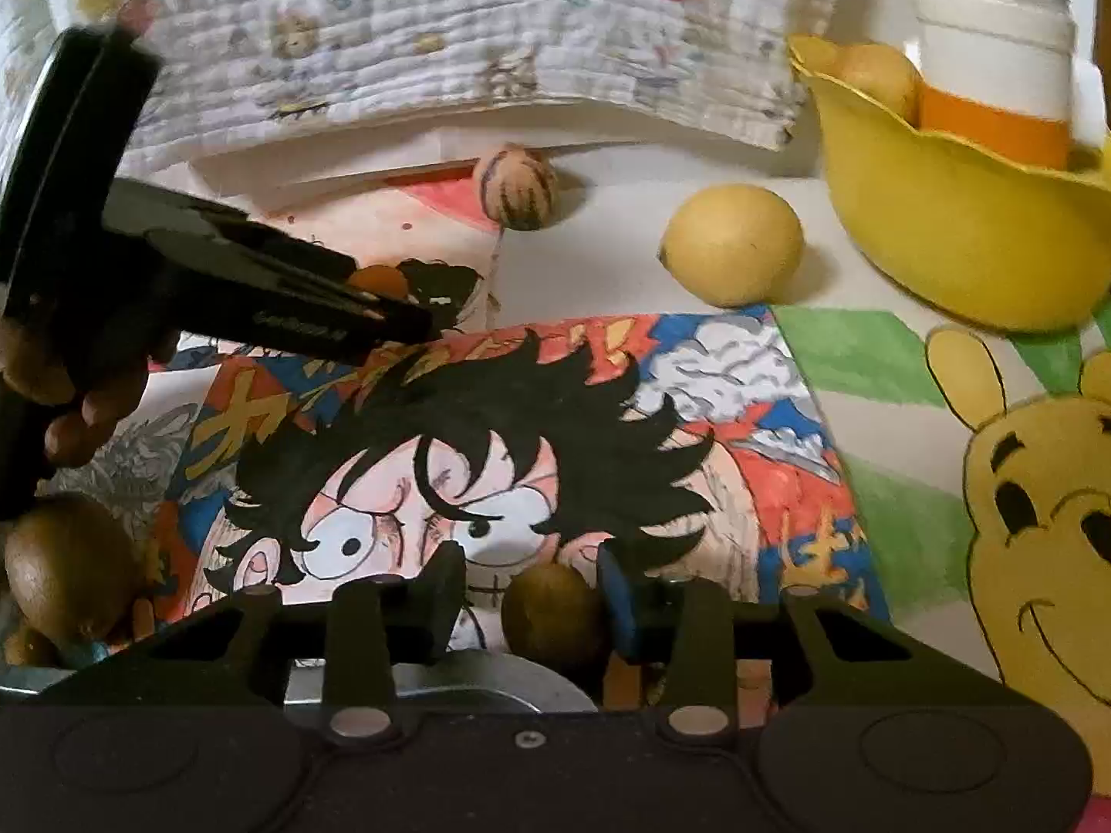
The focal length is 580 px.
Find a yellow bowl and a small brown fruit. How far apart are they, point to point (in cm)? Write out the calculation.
Yellow bowl: pixel (1006, 245), depth: about 16.3 cm
Small brown fruit: pixel (517, 186), depth: about 30.3 cm
Gap across the image: about 20.5 cm
Depth gap = 30.3 - 16.3 = 14.0 cm
Total distance = sqrt(gap across the image^2 + depth gap^2) = sqrt(20.5^2 + 14.0^2) = 24.8 cm
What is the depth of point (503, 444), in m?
0.210
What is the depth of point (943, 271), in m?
0.200
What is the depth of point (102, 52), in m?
0.095
